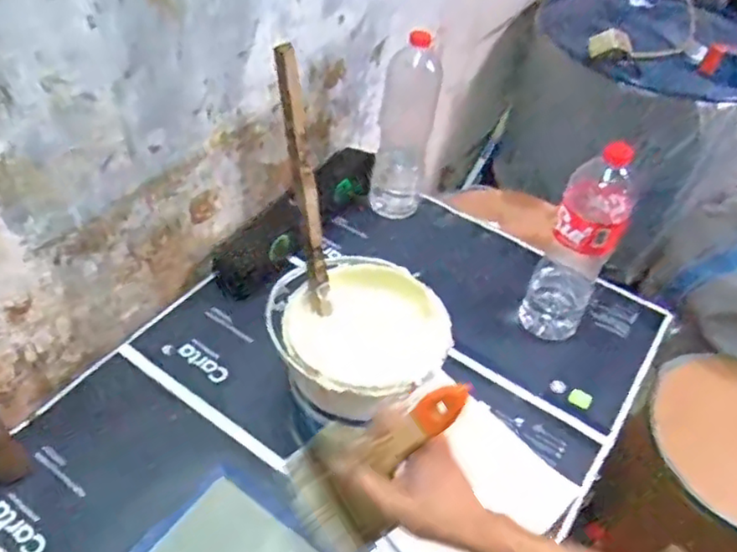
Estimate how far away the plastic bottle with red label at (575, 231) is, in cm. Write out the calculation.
Opposite edges: (623, 140), (545, 340)
Actual size ≈ 30.2 cm
Size in the image = √((623 - 545)² + (340 - 140)²) = 215 px
Focal length ≈ 640 px
Distance = focal length · actual size / size in the image = 640 · 30.2 / 215 = 89.9 cm
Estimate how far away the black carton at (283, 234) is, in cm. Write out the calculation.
Opposite edges: (217, 284), (374, 159)
Actual size ≈ 33.9 cm
Size in the image = √((374 - 217)² + (284 - 159)²) = 201 px
Distance = focal length · actual size / size in the image = 640 · 33.9 / 201 = 107.9 cm
